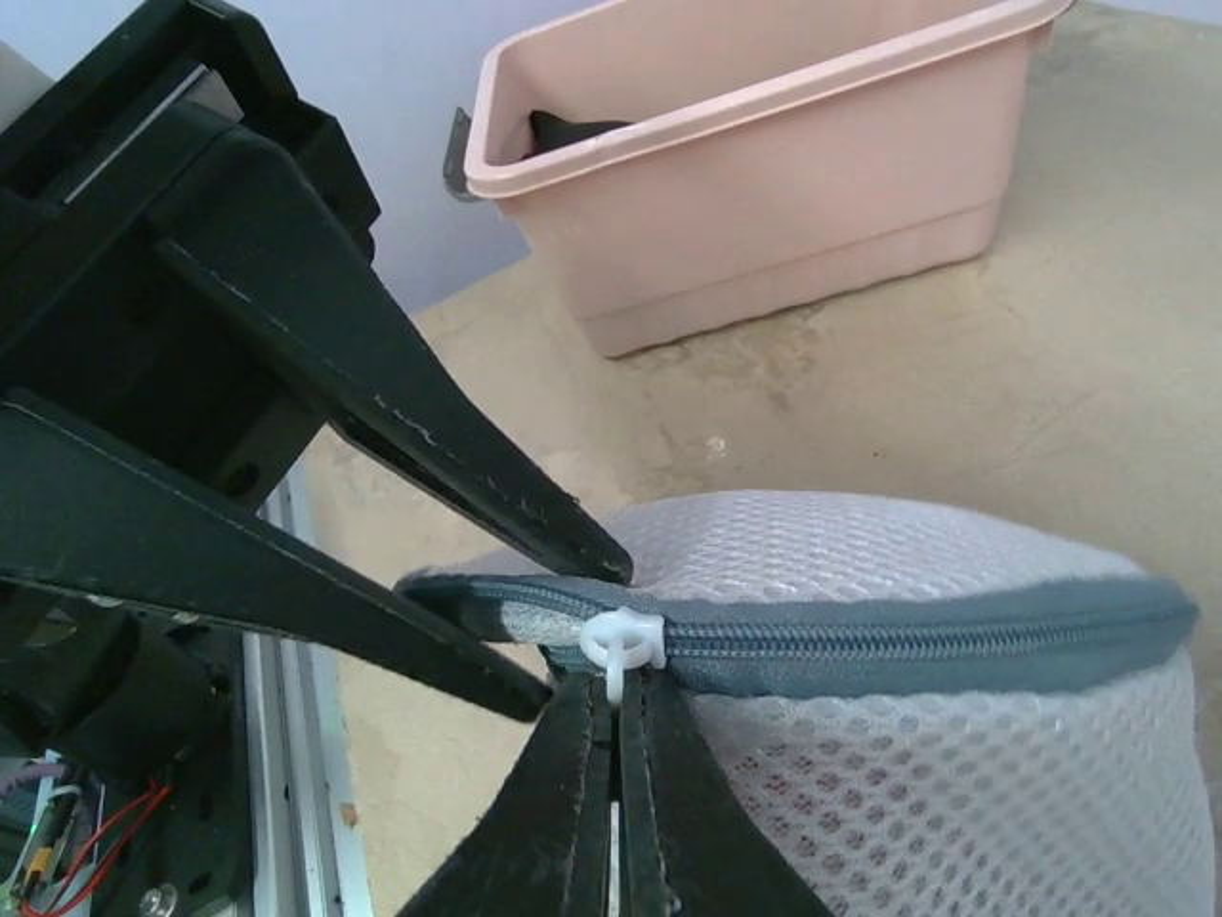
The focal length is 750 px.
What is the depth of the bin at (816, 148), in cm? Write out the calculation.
Actual span ≈ 28.0 cm
Edges: (466, 177), (1009, 177)
Apparent span = 1009 - 466 = 543 px
Distance = focal length · actual span / apparent span = 750 · 28.0 / 543 = 38.7 cm
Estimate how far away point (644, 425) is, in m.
0.427
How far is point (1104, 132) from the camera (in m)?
0.478
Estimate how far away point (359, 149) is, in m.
0.536
